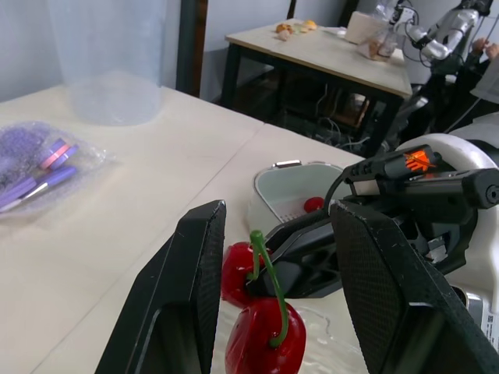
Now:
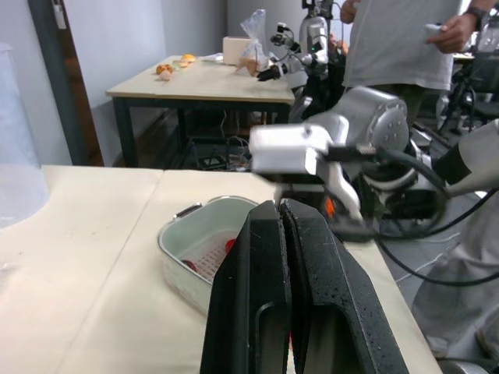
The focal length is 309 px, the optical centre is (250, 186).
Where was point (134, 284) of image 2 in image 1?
hidden
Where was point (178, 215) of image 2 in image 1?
[276, 165]
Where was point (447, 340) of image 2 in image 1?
out of view
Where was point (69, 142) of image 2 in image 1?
[178, 74]
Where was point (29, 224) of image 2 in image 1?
[137, 131]
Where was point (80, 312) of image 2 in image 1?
[164, 221]
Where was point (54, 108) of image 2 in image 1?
[176, 39]
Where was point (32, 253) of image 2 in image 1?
[135, 157]
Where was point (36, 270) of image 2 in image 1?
[135, 172]
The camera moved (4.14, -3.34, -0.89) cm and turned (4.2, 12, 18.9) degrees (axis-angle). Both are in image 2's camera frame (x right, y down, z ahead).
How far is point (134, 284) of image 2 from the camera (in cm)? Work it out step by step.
Same point in image 1: hidden, so can't triangulate
Depth ≈ 39.5 cm
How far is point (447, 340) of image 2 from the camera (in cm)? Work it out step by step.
Same point in image 1: out of view, so can't triangulate
Depth ≈ 92.2 cm
